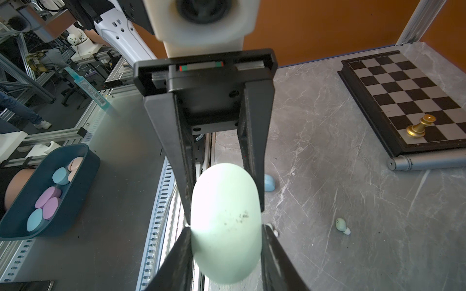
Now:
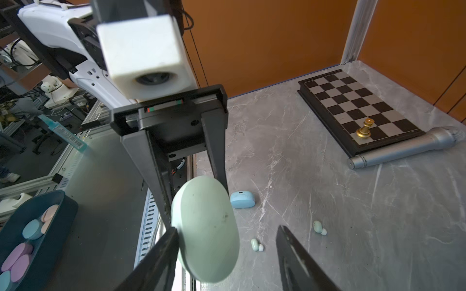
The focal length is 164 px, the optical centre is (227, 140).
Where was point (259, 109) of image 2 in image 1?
[289, 88]
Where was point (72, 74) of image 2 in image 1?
[97, 24]
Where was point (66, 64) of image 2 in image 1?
[91, 11]
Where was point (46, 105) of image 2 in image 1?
[72, 59]
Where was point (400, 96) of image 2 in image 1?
out of view
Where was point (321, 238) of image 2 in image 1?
[342, 236]
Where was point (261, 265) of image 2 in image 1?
hidden
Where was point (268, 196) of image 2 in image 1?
[289, 184]
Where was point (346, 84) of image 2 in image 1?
[402, 70]
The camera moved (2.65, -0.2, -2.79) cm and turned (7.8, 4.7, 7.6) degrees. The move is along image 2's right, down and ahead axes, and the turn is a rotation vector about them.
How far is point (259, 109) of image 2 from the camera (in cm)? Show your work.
In image 1: (289, 88)
Lens distortion: small
With the camera's turn undone = (289, 88) rotated by (-7.8, -4.7, -7.6) degrees = (267, 106)
Shift in x = 267 - 259 = 8 px, too small to triangulate
Depth ≈ 61.0 cm
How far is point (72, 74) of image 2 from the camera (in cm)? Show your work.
In image 1: (97, 24)
Lens distortion: small, but non-square pixels can throw off triangulation
Depth ≈ 34.0 cm
